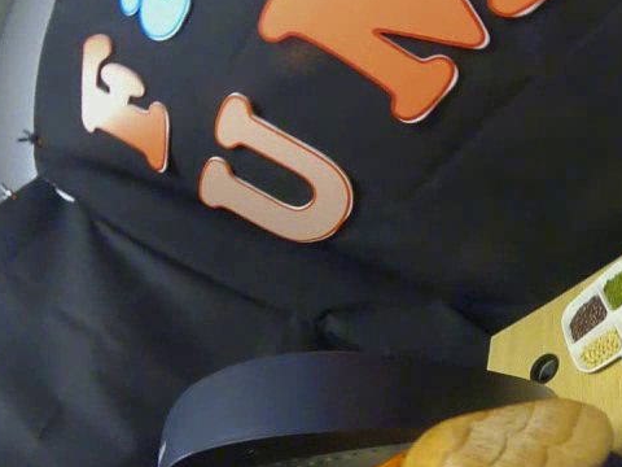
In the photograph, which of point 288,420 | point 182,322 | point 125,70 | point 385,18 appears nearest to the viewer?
point 288,420

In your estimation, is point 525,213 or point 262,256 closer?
point 525,213

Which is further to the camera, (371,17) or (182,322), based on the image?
(182,322)

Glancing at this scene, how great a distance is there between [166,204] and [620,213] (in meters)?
0.830

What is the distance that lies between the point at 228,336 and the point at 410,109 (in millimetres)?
678

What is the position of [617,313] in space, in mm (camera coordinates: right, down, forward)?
(405, 122, 436)

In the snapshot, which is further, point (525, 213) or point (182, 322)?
point (182, 322)

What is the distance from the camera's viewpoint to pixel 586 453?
0.061 meters

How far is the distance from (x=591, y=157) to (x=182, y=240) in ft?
2.455

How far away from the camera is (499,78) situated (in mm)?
458

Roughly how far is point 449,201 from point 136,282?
722 millimetres

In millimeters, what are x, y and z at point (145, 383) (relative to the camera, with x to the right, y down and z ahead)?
(-457, 409, 952)

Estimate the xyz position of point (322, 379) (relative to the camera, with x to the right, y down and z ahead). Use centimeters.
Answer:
(0.1, 5.2, 12.6)

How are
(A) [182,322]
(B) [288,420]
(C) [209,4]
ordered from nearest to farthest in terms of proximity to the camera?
(B) [288,420] < (C) [209,4] < (A) [182,322]

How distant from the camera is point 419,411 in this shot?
0.115 metres

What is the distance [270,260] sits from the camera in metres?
0.816

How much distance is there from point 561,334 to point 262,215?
57.2 centimetres

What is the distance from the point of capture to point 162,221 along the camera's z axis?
82.5cm

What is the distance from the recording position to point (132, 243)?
89.0cm

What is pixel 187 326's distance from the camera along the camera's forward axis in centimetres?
93.0

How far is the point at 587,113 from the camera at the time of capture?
43.2 centimetres

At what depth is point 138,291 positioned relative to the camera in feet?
3.034

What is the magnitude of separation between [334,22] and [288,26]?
69mm
